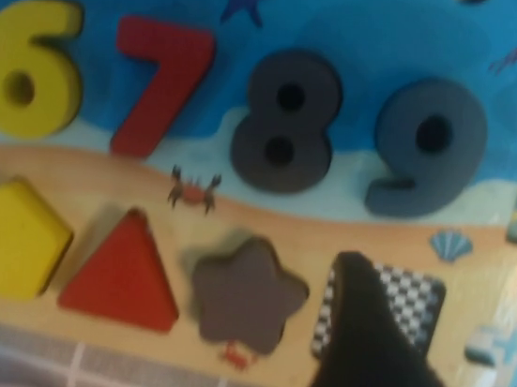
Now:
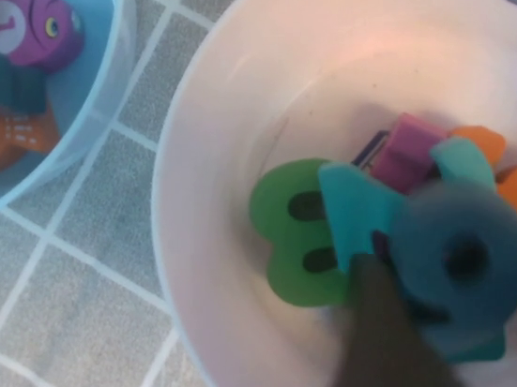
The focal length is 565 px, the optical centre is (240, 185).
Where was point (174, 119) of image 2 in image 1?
out of view
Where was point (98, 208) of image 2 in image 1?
out of view
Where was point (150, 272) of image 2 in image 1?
out of view
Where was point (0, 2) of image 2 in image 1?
out of view
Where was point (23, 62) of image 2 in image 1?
out of view
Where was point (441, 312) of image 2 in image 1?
moved
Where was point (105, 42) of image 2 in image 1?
out of view
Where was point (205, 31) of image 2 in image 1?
out of view
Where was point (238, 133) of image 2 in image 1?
out of view
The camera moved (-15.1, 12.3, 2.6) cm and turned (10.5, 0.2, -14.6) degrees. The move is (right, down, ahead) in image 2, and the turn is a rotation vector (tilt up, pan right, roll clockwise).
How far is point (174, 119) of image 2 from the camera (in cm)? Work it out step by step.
Same point in image 1: out of view, so can't triangulate
Depth by eye ≈ 12.0 cm
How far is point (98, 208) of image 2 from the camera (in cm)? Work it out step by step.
Same point in image 1: out of view, so can't triangulate
Depth by eye ≈ 16.9 cm
